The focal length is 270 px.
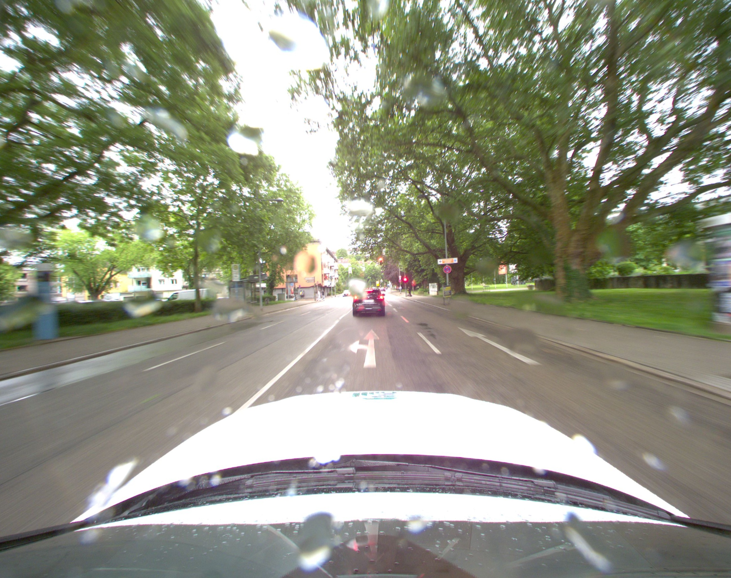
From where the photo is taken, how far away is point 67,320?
12820 mm

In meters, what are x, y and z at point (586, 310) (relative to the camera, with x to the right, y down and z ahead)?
(8.72, 0.92, 11.06)

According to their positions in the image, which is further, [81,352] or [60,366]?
[81,352]

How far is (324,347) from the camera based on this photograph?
7161 mm

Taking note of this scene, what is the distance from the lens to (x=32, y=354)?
787 centimetres

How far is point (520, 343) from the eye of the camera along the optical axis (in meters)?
7.37

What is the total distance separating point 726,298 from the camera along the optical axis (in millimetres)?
6539

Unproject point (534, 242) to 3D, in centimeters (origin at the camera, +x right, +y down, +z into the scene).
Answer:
(1401, -376, 2335)

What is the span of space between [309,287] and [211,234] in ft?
119

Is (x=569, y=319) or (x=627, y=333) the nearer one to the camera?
(x=627, y=333)

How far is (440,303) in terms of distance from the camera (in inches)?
907

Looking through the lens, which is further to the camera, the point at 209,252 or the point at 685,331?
the point at 209,252

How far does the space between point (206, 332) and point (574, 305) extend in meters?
16.7

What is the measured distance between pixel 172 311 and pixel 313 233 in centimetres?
2045

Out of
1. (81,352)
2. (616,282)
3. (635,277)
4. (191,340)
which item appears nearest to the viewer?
(81,352)

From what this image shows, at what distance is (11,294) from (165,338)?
59843 mm

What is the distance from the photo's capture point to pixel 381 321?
12.9 meters

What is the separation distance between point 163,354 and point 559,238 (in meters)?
17.3

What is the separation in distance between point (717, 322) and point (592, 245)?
7.69 meters

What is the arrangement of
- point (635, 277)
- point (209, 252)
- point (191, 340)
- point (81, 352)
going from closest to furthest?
point (81, 352) < point (191, 340) < point (209, 252) < point (635, 277)

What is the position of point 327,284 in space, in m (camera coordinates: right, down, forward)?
(-9.89, -0.57, 62.38)

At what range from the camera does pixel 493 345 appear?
7046 mm

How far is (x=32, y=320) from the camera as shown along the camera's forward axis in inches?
456
